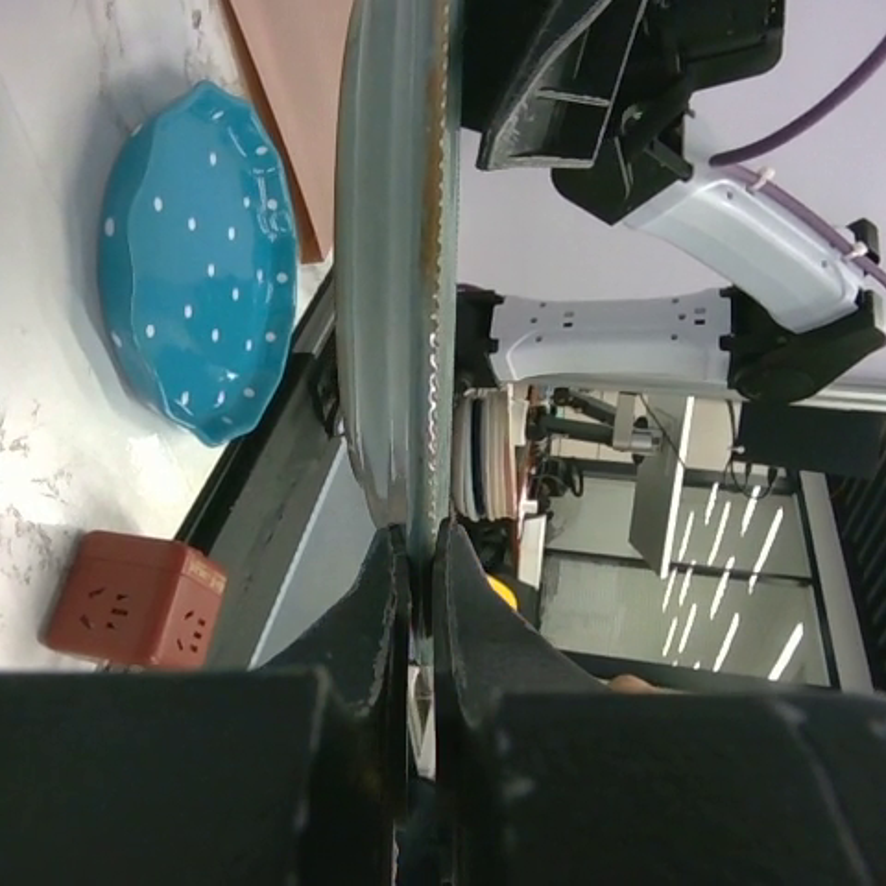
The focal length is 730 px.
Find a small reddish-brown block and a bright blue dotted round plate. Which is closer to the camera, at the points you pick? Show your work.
Small reddish-brown block: pixel (139, 600), depth ~ 32.4 cm
Bright blue dotted round plate: pixel (196, 268), depth ~ 40.6 cm
Comparison: 32.4 < 40.6
Closer: small reddish-brown block
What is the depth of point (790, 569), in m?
4.594
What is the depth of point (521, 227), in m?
0.920
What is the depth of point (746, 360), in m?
0.546
